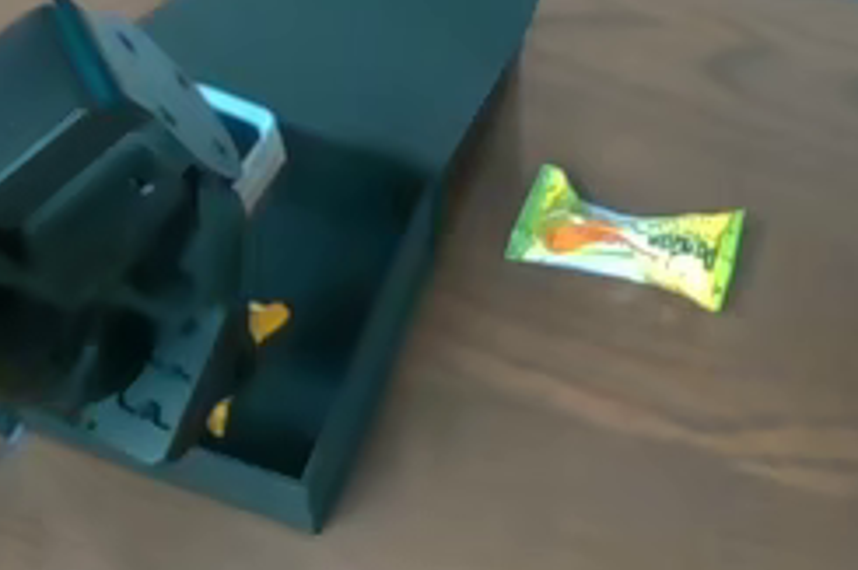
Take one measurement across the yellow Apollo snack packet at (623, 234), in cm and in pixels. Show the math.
Actual size ≈ 12.1 cm
Opposite edges: (521, 208), (732, 262)
Size in the image = √((732 − 521)² + (262 − 208)²) = 218 px
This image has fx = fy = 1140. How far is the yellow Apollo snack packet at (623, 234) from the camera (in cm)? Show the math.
Depth = focal length × actual size / size in the image = 1140 × 12.1 / 218 = 63.3 cm
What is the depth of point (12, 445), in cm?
59.1
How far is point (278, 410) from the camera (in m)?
0.580
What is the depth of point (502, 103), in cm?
70.1
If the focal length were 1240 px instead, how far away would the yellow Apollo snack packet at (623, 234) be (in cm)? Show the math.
Depth = focal length × actual size / size in the image = 1240 × 12.1 / 218 = 68.8 cm
